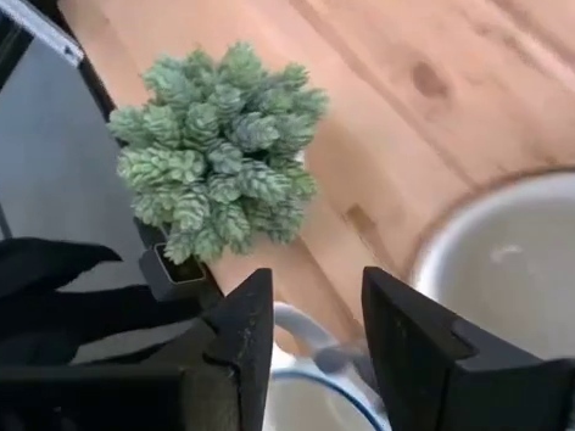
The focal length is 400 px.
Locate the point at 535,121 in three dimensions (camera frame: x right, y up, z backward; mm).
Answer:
(166, 63, -265)

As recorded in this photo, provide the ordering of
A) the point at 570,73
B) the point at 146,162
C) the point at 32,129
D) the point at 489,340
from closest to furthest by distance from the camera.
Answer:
the point at 489,340
the point at 146,162
the point at 570,73
the point at 32,129

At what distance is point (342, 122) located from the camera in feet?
1.073

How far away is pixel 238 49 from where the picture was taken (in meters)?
0.255

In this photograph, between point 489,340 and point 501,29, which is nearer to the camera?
point 489,340

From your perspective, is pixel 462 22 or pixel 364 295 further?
pixel 462 22

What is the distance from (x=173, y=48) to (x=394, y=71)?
9.49 inches

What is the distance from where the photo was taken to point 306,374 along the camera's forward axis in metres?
0.164

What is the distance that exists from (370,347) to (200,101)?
0.188 metres

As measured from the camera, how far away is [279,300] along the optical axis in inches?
13.49

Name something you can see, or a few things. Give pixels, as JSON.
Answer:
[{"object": "white handle", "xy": [301, 325]}]

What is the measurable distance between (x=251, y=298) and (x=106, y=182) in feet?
5.592

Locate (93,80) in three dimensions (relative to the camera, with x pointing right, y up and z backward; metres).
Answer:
(-0.237, 0.164, -0.475)

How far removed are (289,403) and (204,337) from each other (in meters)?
0.122

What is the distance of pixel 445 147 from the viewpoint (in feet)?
0.949

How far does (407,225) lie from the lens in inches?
11.74

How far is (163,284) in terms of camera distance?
333 mm

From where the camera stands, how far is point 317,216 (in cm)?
33.1
